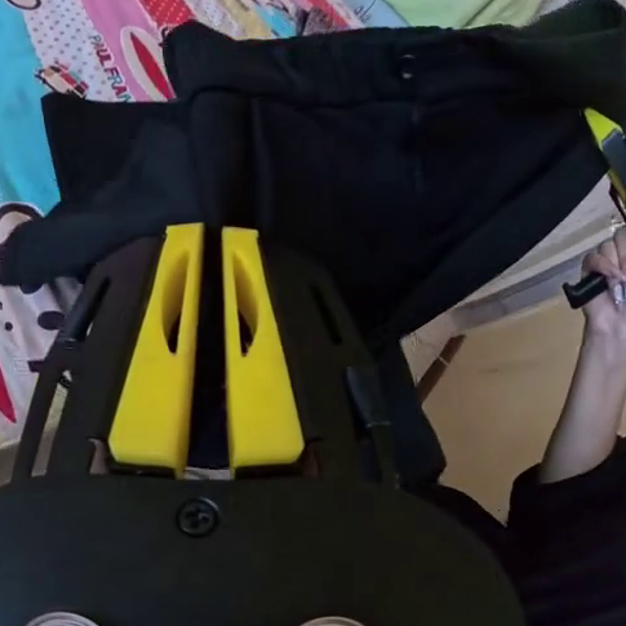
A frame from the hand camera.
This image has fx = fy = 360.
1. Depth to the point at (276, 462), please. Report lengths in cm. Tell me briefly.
6.8 centimetres from the camera.
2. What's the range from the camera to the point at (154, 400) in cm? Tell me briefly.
6.8 centimetres from the camera.
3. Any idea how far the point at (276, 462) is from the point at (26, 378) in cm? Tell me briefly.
approx 28.7 centimetres
